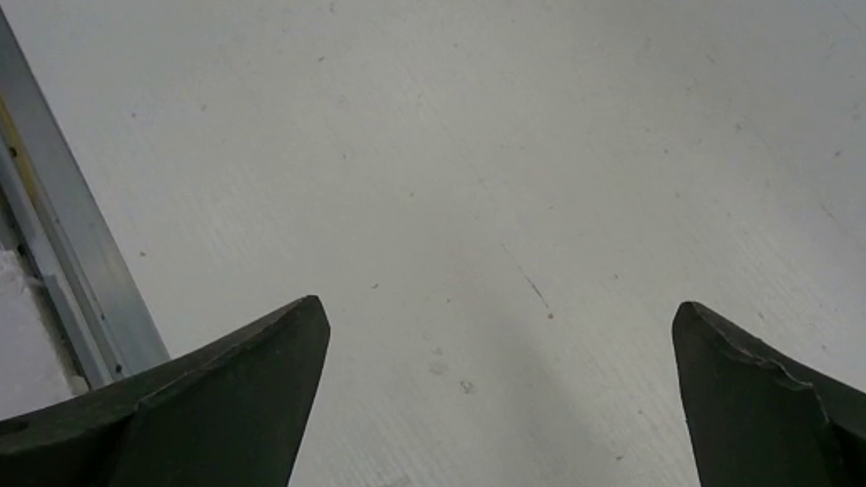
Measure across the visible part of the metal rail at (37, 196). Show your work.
True span ≈ 3.9 cm
Edge pixels: (12, 209), (82, 175)
Span in pixels = √((82 − 12)² + (209 − 175)²) = 78 px
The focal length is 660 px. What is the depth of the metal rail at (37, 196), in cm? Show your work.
Distance = focal length × true span ÷ span in pixels = 660 × 3.9 ÷ 78 = 33.0 cm
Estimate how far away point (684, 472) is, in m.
0.269
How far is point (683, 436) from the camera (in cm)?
27.4
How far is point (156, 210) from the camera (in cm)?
32.3
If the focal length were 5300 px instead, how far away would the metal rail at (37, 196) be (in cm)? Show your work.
Distance = focal length × true span ÷ span in pixels = 5300 × 3.9 ÷ 78 = 265.0 cm
